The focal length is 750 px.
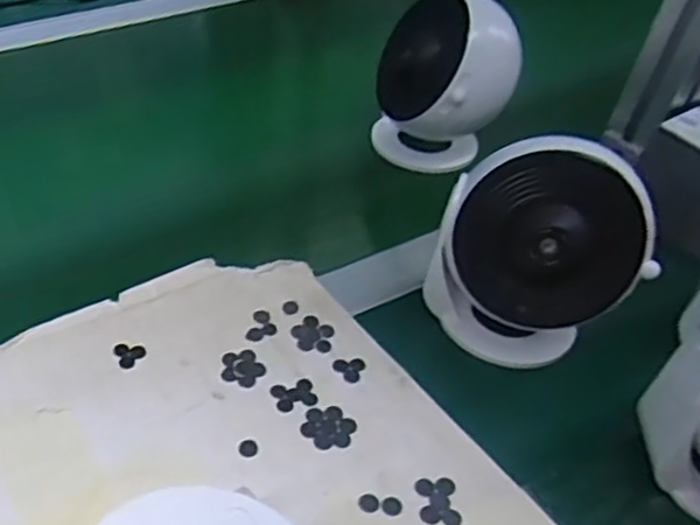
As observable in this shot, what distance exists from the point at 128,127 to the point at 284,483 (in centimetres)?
103.9

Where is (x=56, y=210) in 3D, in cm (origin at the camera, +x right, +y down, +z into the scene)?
(-53.5, -9.4, 130.5)

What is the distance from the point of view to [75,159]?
1288mm

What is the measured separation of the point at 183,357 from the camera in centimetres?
43.4

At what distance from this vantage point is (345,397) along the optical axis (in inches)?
17.13

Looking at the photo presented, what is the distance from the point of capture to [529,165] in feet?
1.419

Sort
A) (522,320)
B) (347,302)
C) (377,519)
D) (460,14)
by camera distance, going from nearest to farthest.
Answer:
(377,519) → (522,320) → (460,14) → (347,302)

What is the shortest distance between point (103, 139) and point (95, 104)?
0.203ft

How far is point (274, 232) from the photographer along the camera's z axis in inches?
43.79

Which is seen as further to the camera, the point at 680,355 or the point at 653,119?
the point at 653,119

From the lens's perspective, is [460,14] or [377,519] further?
[460,14]

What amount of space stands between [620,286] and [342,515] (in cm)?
19.9

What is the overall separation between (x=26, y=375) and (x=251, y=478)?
0.142 m

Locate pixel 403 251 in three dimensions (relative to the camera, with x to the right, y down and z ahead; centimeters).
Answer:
(4.2, -0.7, 68.5)

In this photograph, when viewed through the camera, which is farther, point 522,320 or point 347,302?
point 347,302

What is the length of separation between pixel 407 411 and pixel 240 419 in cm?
9.6

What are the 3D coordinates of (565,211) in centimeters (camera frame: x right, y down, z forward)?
(11.2, -2.5, 43.5)

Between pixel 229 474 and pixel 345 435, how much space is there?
70mm

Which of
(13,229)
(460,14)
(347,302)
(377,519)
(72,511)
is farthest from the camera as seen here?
(13,229)

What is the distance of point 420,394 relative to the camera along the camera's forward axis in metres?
0.443

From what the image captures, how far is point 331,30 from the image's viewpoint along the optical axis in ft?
2.939

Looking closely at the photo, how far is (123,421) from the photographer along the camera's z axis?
0.391m

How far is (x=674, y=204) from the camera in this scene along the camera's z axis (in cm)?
58.8
